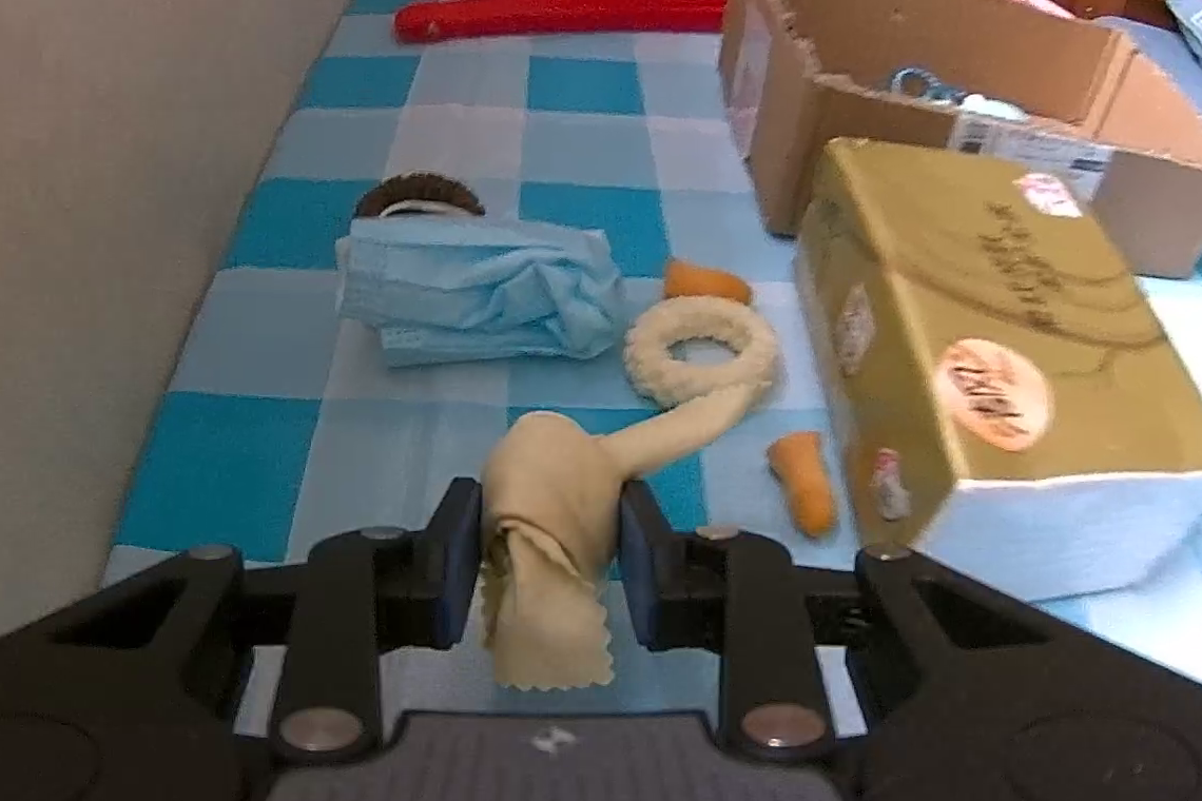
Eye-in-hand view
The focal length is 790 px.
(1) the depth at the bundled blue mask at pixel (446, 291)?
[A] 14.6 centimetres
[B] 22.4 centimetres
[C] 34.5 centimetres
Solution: [B]
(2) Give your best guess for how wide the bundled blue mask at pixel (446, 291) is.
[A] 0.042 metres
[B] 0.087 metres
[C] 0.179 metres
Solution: [A]
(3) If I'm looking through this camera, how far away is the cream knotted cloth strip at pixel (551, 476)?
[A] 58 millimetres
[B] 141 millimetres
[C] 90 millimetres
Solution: [B]
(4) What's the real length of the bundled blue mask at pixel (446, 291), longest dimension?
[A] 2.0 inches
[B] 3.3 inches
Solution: [B]
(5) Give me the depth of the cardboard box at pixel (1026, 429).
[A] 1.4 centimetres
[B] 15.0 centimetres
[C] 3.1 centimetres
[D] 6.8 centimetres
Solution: [B]
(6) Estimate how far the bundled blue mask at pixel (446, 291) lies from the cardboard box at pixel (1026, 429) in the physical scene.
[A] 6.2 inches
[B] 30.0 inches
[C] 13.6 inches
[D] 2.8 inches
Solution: [A]
